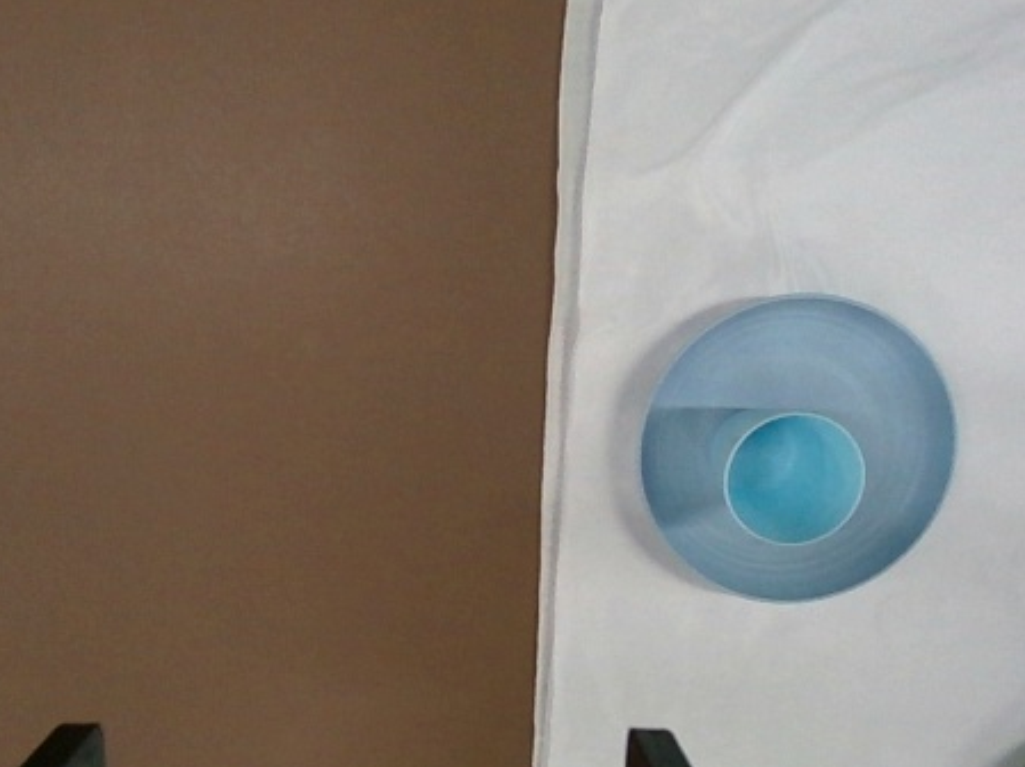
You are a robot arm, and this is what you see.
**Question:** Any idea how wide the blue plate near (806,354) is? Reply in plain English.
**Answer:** It measures about 19.8 cm.

